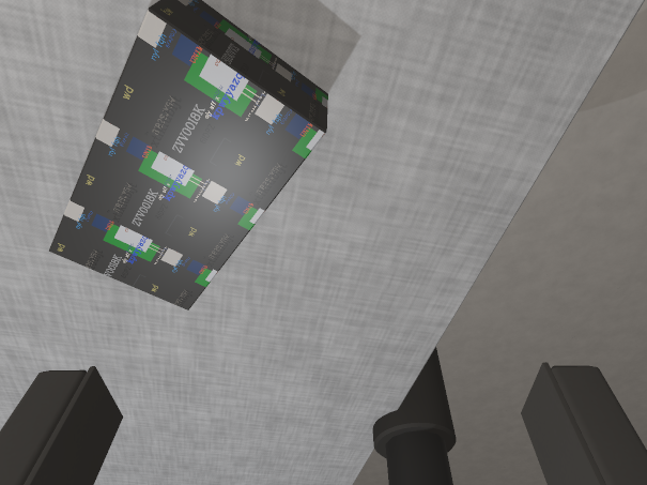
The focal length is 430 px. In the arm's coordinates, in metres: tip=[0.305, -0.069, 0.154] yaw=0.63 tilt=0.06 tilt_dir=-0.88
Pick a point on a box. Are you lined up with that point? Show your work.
Box: pixel (188, 152)
Where the gripper would land: (329, 114)
Gap right in the picture ≈ -0.067 m
Gap up in the picture ≈ 0.003 m
Picture right, in the arm's axes = (cos(yaw), sin(yaw)) = (cos(0.63), sin(0.63)) = (0.808, 0.589)
Picture up, in the arm's axes = (-sin(yaw), cos(yaw)) = (-0.589, 0.808)
Move = gap right × picture right + gap up × picture up = -0.067 × (0.808, 0.589) + 0.003 × (-0.589, 0.808) = (-0.056, -0.037) m
Goal = tip + move = (0.305, -0.069) + (-0.056, -0.037) = (0.249, -0.106) m
Length of the move = √((-0.056)² + (-0.037)²) = 0.067 m
Lined up (within 0.02 m)? 0.067 ≥ 0.02, so no
